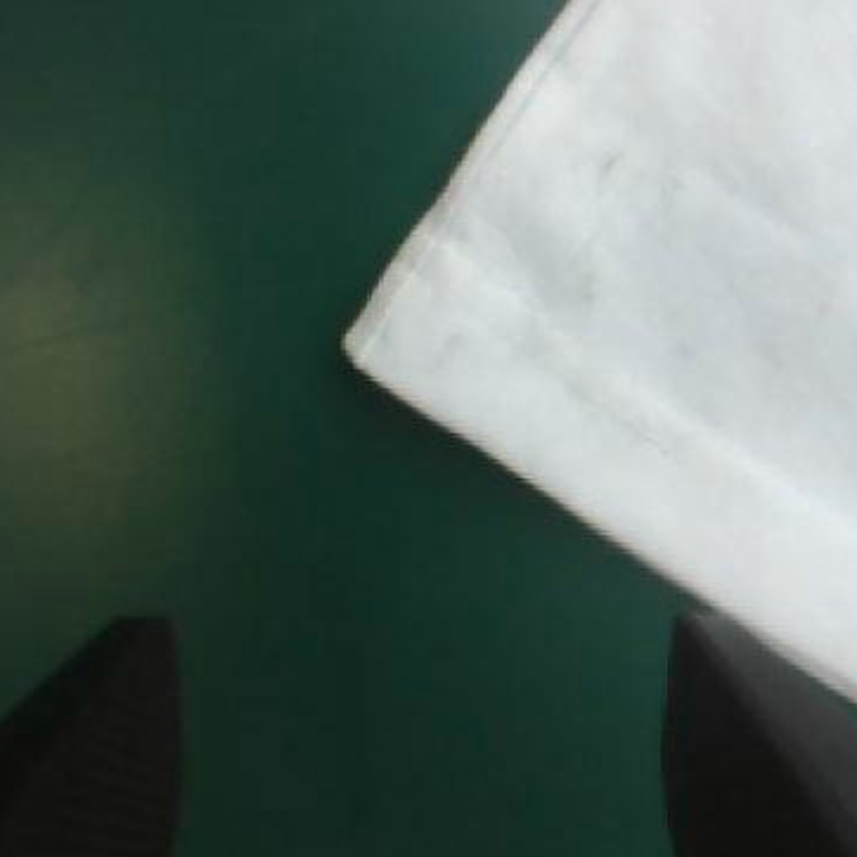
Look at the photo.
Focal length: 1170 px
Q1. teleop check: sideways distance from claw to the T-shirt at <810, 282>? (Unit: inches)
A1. 2.2 inches to the right

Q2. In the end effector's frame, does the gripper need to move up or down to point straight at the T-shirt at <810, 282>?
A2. up

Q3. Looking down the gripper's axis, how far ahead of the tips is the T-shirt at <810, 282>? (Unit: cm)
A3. 6.5 centimeters

